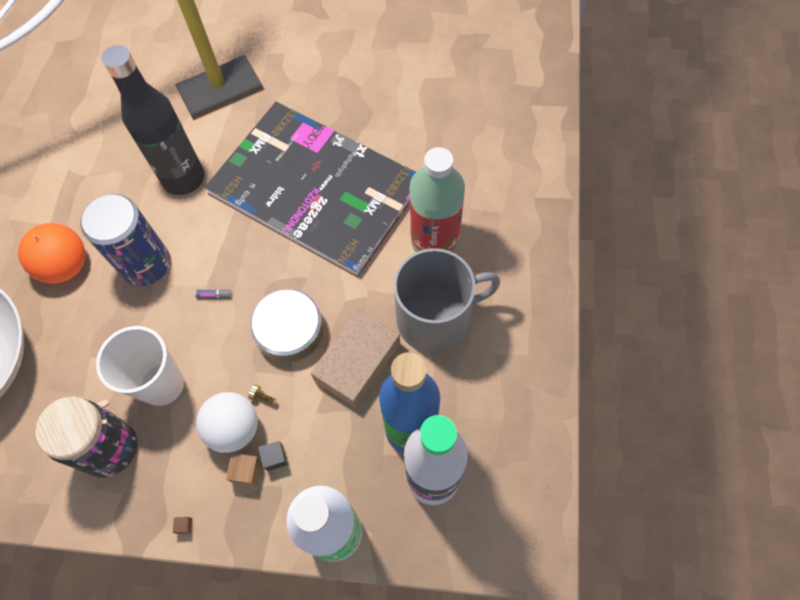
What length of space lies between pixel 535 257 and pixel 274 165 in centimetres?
36.6

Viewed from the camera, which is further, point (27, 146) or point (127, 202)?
point (27, 146)

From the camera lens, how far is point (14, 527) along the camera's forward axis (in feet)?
2.569

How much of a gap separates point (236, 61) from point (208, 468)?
57.8 centimetres

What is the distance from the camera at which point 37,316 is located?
883 mm

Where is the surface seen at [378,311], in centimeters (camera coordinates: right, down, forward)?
(-2.6, 1.4, 87.4)

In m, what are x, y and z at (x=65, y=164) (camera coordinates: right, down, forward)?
(-0.462, -0.187, 0.971)

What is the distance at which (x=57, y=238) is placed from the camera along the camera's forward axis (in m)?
0.851

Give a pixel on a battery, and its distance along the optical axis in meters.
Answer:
(212, 293), 0.878 meters

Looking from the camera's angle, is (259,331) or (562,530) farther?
(259,331)

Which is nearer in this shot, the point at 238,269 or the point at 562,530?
the point at 562,530

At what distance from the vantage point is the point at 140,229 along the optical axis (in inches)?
31.77

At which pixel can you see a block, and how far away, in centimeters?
(243,469), 77.4 centimeters

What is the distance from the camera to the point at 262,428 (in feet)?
2.690

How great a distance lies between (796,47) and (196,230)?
5.871 ft

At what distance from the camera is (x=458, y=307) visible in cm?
86.9

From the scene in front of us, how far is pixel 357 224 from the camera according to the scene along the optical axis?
903 mm

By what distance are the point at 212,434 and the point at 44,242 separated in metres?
0.322

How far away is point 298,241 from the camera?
0.906m
